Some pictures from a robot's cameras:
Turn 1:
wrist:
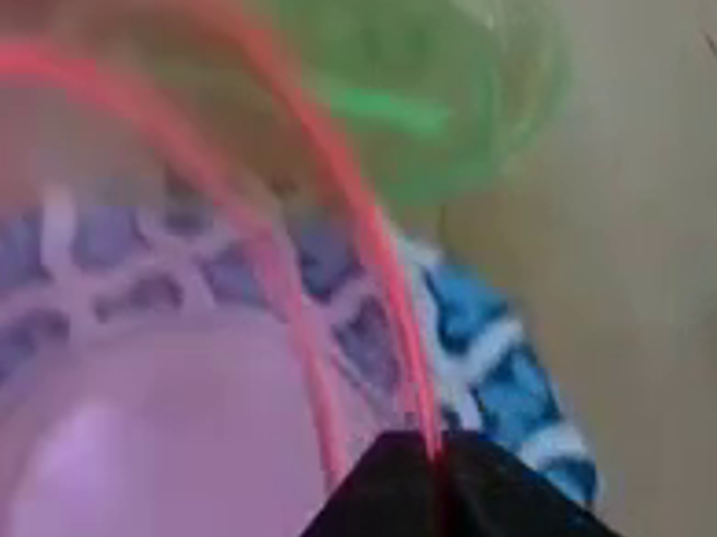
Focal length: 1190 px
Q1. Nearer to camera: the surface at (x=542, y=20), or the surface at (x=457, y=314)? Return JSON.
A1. {"estimate": "surface at (x=457, y=314)"}

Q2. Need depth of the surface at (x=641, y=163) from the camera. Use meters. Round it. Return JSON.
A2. {"estimate_m": 0.34}

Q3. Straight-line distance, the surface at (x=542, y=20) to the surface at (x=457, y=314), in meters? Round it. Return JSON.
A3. {"estimate_m": 0.13}

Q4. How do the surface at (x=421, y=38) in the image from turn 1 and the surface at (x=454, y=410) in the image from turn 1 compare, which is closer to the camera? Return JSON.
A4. {"estimate": "surface at (x=454, y=410) in the image from turn 1"}

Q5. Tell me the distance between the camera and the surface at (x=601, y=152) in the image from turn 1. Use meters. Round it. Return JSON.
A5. {"estimate_m": 0.34}

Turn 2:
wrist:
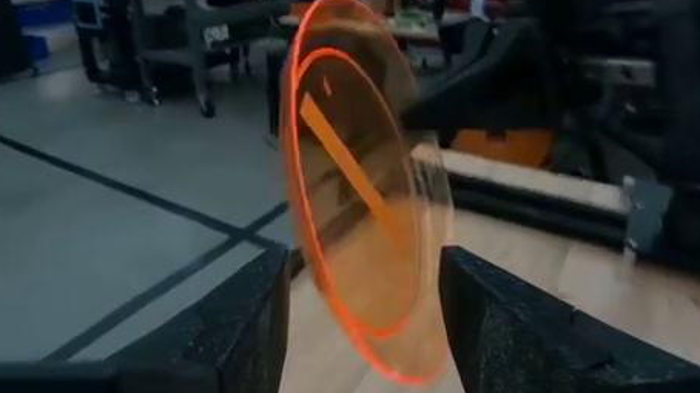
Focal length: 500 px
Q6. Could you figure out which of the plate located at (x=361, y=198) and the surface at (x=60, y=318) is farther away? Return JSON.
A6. {"estimate": "surface at (x=60, y=318)"}

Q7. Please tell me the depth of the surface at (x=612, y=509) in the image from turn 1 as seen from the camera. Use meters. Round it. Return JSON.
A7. {"estimate_m": 0.29}

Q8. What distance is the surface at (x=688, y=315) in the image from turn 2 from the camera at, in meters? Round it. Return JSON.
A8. {"estimate_m": 0.51}

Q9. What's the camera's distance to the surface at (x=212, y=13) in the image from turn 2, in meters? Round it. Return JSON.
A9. {"estimate_m": 3.51}

